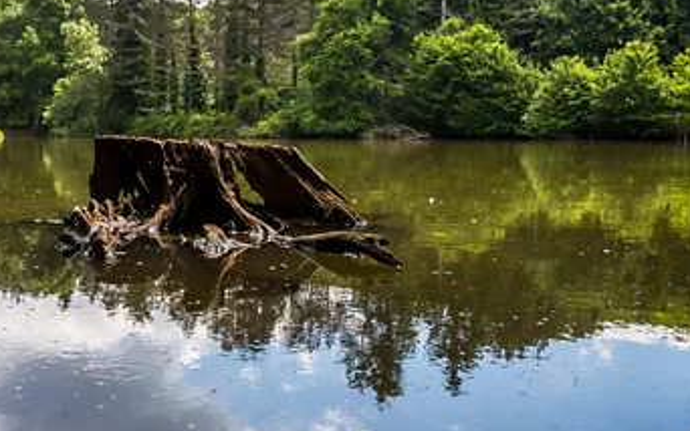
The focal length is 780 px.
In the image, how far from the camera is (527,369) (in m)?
6.38

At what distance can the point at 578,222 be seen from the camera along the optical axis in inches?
580

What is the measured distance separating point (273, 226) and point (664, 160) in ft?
83.6

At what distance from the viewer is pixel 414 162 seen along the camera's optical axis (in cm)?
3364

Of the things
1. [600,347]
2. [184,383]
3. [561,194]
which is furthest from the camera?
[561,194]

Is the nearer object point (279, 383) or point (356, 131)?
point (279, 383)

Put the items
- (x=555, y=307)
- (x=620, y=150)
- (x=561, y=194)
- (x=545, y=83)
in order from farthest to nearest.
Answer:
(x=545, y=83) > (x=620, y=150) > (x=561, y=194) > (x=555, y=307)

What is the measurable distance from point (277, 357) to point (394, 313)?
72.1 inches

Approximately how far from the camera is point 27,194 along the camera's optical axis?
1852cm

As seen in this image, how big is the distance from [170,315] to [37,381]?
214cm

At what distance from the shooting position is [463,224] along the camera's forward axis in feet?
46.9

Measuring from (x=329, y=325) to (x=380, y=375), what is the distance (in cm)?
149

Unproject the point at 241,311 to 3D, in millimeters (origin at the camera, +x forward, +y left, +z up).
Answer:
(8001, 1085, -964)

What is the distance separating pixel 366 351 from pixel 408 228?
283 inches

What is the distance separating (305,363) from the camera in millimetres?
6339

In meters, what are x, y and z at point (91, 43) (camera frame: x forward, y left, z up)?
(68.79, 23.43, 15.92)

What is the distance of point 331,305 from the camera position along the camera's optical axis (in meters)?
8.33

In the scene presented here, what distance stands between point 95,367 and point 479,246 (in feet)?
23.4

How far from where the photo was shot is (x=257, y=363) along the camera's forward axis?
629 centimetres

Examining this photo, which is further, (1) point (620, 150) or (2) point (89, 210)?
(1) point (620, 150)

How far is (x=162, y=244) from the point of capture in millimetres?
11935

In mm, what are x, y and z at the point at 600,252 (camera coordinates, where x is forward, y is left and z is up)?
(11647, -3530, -484)
